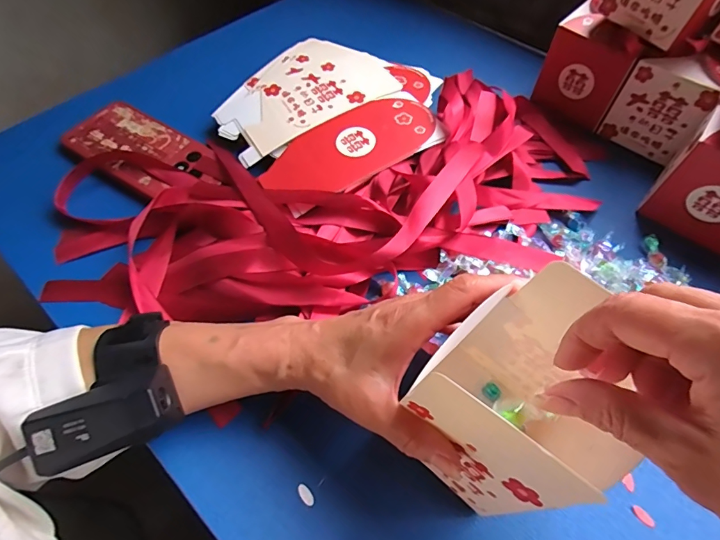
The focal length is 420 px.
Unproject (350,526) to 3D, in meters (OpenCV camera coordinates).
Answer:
(-0.006, 0.152, 0.251)

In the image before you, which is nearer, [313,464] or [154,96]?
[313,464]

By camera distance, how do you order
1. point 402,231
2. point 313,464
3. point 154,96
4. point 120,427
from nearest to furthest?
point 120,427
point 313,464
point 402,231
point 154,96

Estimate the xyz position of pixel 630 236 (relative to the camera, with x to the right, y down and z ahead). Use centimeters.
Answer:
(24.4, -3.0, 38.1)

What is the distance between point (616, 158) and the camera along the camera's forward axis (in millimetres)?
439

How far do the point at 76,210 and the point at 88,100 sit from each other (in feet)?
0.392

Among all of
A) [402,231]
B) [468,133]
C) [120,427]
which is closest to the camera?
[120,427]

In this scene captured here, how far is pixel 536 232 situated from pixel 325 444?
0.255 meters

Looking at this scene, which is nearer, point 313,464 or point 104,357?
point 104,357

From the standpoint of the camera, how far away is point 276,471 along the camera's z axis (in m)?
0.266

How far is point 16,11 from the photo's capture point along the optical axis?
564mm

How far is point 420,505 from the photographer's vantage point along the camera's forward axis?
0.258m

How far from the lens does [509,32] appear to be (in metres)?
0.570

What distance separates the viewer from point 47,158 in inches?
16.37

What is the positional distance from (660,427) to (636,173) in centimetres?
36.4

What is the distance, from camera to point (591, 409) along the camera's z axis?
163 millimetres

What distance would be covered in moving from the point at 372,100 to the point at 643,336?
0.338 m

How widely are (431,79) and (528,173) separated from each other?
14.4 centimetres

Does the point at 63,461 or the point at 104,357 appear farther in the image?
the point at 104,357

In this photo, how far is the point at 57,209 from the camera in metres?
0.344

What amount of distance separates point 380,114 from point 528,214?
0.168 m

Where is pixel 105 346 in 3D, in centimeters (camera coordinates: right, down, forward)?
(-14.7, 4.4, 24.4)

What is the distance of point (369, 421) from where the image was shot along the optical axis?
221 mm
